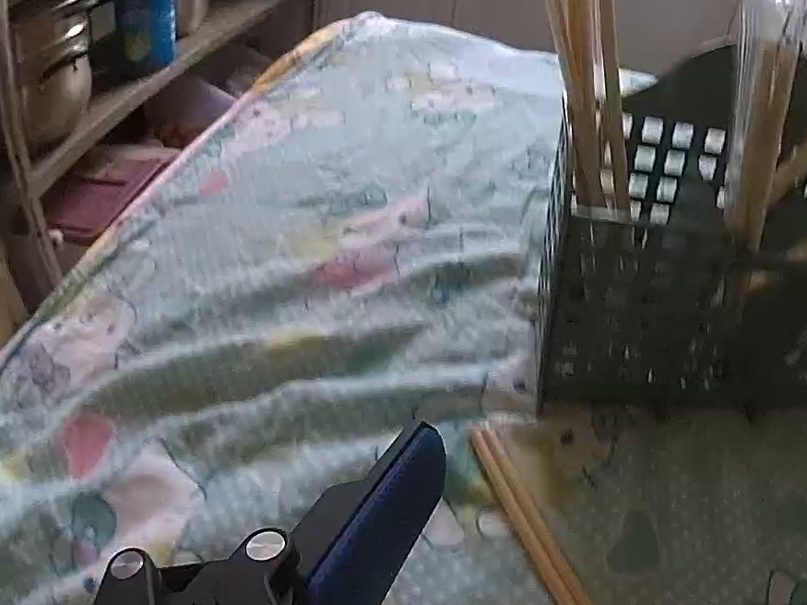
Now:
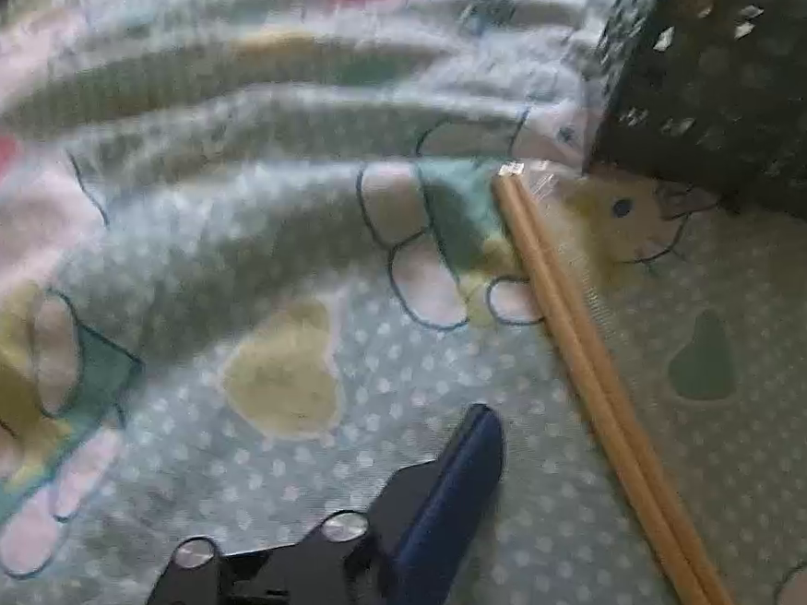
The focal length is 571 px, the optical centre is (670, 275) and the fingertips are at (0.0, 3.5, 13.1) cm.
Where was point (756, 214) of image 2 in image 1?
[679, 415]
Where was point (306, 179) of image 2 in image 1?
[340, 458]
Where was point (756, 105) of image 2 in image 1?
[652, 344]
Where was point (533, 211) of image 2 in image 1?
[500, 457]
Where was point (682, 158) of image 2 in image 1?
[607, 390]
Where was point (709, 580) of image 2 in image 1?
out of view
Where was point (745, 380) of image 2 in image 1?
[668, 554]
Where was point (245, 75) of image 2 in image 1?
[276, 371]
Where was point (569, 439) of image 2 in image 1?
out of view
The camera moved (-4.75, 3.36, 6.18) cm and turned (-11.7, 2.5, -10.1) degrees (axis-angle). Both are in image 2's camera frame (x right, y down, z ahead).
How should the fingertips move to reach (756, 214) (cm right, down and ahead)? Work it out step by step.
Match in image 1: (679, 415)
Lens distortion: small
Corrected for the turn = (679, 415) rotated by (11.7, -2.5, 10.1) degrees = (640, 294)
Disparity in x = 640 − 756 = -116 px
Pixels from centre = 640 − 670 = -30 px
Depth = (focal length × move right − pixels from centre × move ahead) ÷ disparity = (571 × (-4.75) − (-30) × 6.18) ÷ (-116) = (-2712.25 − (-185.4)) ÷ (-116) = -2526.85 ÷ (-116) = 21.8 cm
Right of the camera = (x − centre x) × depth ÷ focal length = (756 − 670) × 21.8 ÷ 571 = 3.3 cm
Down from the camera = (y − centre y) × depth ÷ focal length = (214 − 275) × 21.8 ÷ 571 = -2.3 cm
From the fingertips = (right, down, depth) − fingertips = (3.3, -2.3, 21.8) − (0.0, 3.5, 13.1) = (3.3, -5.8, 8.7) cm
Would the fingertips close on that exact spot? no
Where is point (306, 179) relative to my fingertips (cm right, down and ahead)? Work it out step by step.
Match in image 1: (340, 458)
Lens distortion: too large to triangulate
Depth by eye ≈ 12.9 cm
Right of the camera ≈ -9.8 cm
Down from the camera ≈ -2.6 cm
From the fingertips = (right, down, depth) − fingertips = (-9.8, -2.6, 12.9) − (0.0, 3.5, 13.1) = (-9.8, -6.1, -0.2) cm
Would the fingertips close on that exact spot? no
